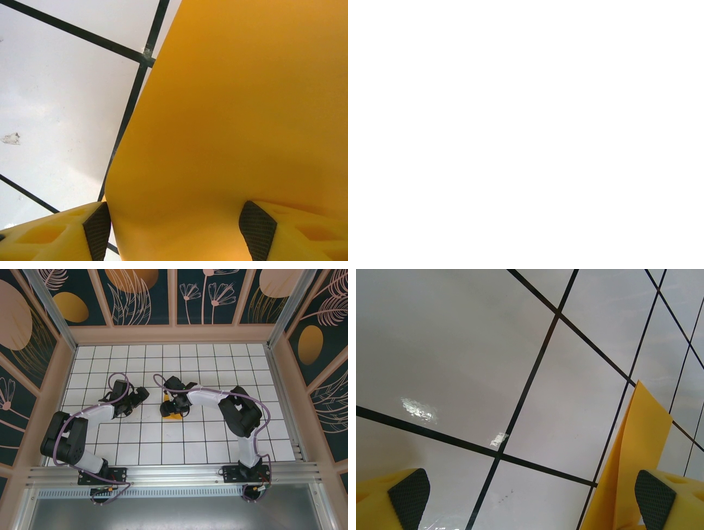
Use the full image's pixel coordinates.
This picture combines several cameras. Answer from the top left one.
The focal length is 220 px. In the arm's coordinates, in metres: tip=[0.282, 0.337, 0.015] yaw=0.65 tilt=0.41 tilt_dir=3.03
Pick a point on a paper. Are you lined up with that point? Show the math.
Paper: at (228, 109)
Going straight down, the gripper lands at: (181, 207)
Error right in the image ≈ 0.020 m
Error up in the image ≈ 0.044 m
Image right, in the arm's axes = (cos(yaw), sin(yaw)) = (cos(0.65), sin(0.65)) = (0.796, 0.605)
Image up, in the arm's axes = (-sin(yaw), cos(yaw)) = (-0.605, 0.796)
Move = error right · image right + error up · image up = 0.020 · (0.796, 0.605) + 0.044 · (-0.605, 0.796) = (-0.011, 0.047) m
Goal = tip + move = (0.282, 0.337) + (-0.011, 0.047) = (0.271, 0.384) m
Length of the move = √((-0.011)² + 0.047²) = 0.048 m
Lined up (within 0.02 m)? 0.048 ≥ 0.02, so no
